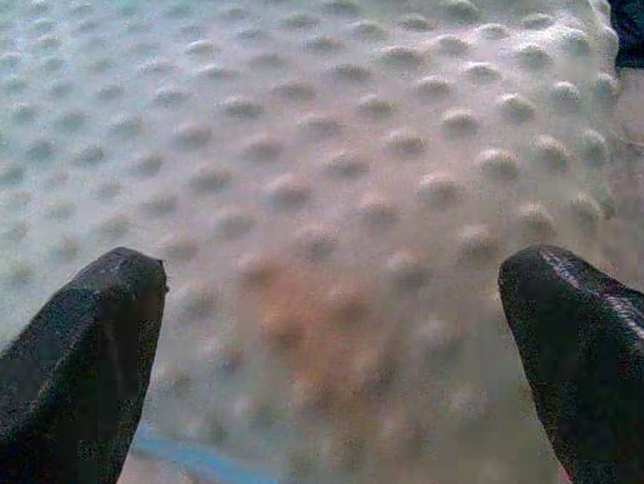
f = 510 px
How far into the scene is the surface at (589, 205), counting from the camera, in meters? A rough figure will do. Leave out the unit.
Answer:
0.14
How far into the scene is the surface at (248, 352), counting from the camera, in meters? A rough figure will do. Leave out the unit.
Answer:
0.12
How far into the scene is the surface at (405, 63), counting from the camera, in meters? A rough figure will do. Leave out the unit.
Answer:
0.15
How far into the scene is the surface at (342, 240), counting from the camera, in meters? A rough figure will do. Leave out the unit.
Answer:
0.13
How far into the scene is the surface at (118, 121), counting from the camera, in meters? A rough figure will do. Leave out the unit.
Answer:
0.15
